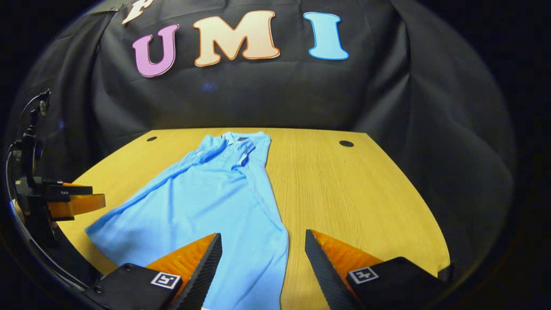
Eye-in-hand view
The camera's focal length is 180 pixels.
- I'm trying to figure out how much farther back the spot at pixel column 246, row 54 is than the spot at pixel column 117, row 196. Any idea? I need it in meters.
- about 0.271 m
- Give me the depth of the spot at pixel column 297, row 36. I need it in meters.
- about 0.524 m
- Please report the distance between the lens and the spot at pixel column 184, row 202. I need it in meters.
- about 0.310 m
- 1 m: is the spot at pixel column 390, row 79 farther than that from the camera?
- no
